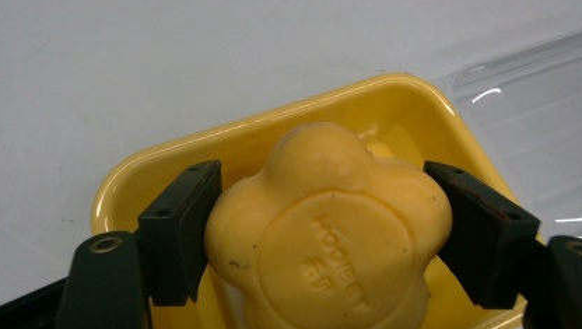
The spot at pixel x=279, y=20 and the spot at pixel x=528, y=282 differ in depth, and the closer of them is the spot at pixel x=528, y=282.
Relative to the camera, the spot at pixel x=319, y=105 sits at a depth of 10.9 cm.
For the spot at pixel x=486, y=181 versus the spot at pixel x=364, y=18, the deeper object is the spot at pixel x=364, y=18.
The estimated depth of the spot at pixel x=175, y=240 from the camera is 6.6 cm.
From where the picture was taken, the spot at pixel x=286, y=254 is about 6.5 cm away.
